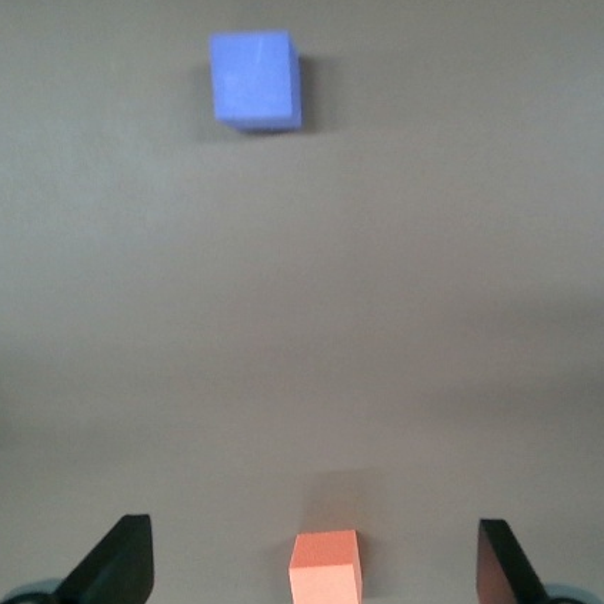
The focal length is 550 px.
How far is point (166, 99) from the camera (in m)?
0.471
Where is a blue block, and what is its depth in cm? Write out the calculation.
Pixel: (253, 64)
Endpoints: (213, 83), (298, 79)
Size in the image = √((298 − 213)² + (83 − 79)²) = 85 px
True size ≈ 6.4 cm
Depth = focal length × true size ÷ size in the image = 550 × 6.4 ÷ 85 = 41.4 cm
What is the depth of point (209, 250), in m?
0.499
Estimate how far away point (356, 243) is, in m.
0.496
